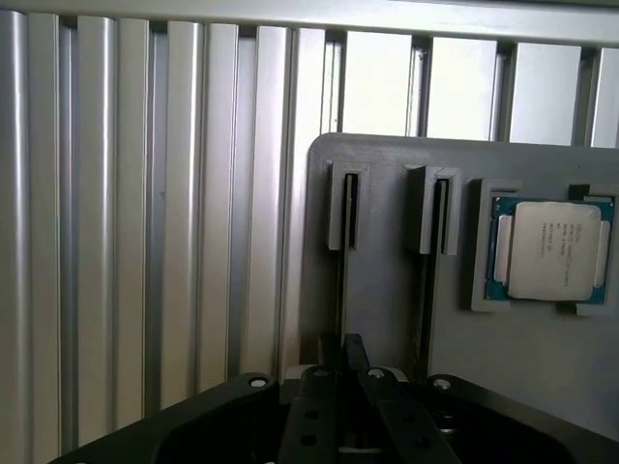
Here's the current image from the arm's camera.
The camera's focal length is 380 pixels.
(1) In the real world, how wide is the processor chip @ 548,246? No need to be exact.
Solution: Best guess: 51 millimeters.
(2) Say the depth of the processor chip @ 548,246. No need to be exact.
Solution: Maybe 160 millimeters.
